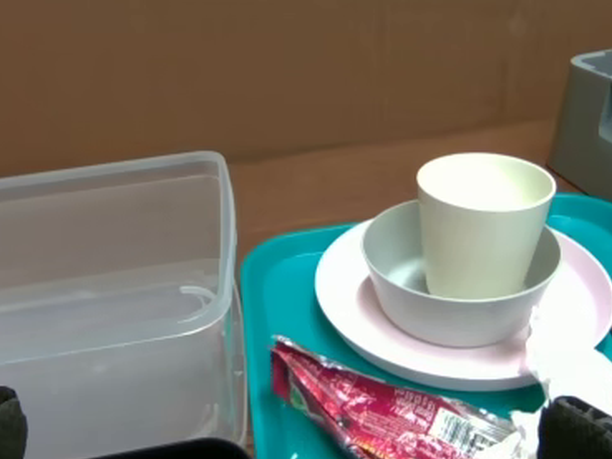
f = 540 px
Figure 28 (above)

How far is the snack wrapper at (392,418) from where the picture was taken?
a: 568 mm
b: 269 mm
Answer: b: 269 mm
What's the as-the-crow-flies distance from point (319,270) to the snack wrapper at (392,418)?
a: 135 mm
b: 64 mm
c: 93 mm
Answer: a: 135 mm
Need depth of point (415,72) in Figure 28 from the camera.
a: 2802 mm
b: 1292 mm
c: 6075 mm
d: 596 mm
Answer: d: 596 mm
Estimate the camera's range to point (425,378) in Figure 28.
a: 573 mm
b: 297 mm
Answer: b: 297 mm
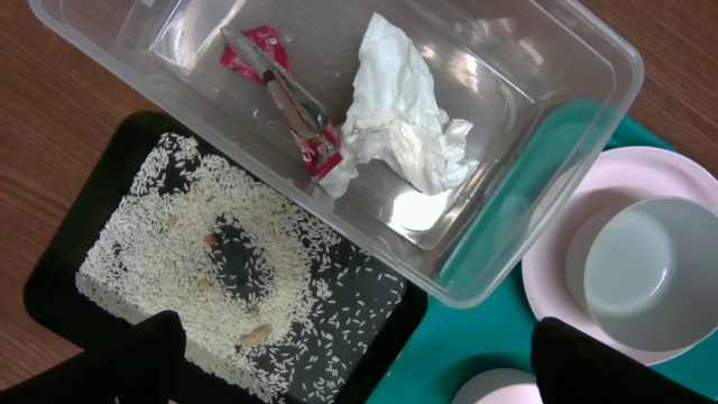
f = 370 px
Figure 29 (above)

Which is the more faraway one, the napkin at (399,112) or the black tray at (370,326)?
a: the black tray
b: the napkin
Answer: a: the black tray
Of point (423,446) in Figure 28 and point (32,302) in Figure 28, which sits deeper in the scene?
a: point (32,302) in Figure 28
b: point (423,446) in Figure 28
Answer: a: point (32,302) in Figure 28
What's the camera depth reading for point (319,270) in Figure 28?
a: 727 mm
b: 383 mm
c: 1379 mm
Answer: b: 383 mm
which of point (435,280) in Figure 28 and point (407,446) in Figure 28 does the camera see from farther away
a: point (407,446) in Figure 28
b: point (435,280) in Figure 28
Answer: b: point (435,280) in Figure 28
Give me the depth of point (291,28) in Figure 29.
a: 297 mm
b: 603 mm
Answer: a: 297 mm
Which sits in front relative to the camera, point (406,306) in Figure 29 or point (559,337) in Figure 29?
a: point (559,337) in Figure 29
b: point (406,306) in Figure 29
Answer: a: point (559,337) in Figure 29
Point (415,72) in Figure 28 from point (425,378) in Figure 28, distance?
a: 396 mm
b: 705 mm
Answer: a: 396 mm
